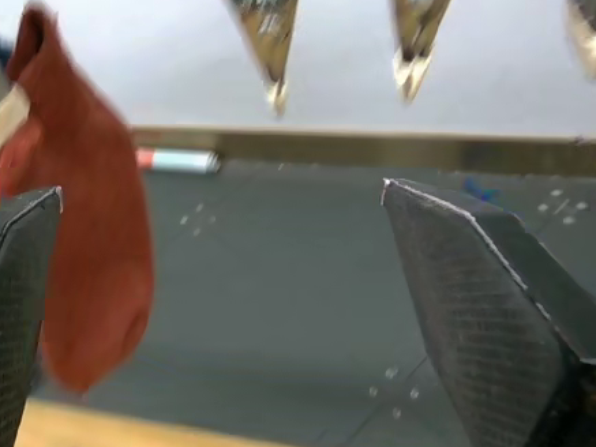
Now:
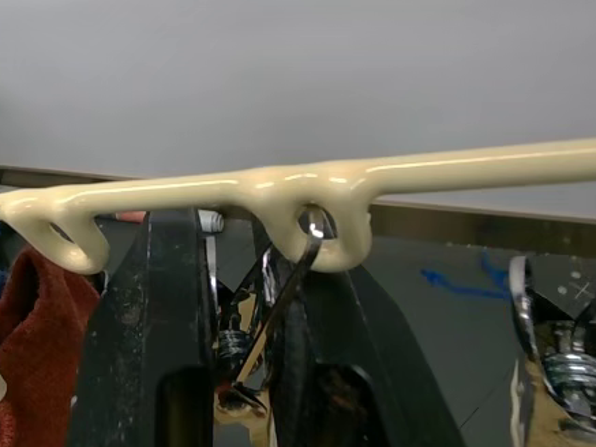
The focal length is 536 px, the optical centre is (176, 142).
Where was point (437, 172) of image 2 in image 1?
moved
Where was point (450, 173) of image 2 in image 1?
moved
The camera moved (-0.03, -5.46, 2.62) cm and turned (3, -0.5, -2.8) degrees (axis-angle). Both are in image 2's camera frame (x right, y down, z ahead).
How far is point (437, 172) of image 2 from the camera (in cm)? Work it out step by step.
Same point in image 1: it moved, so can't triangulate
Estimated depth ≈ 6.3 cm
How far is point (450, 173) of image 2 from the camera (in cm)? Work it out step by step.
Same point in image 1: it moved, so can't triangulate
Estimated depth ≈ 6.3 cm
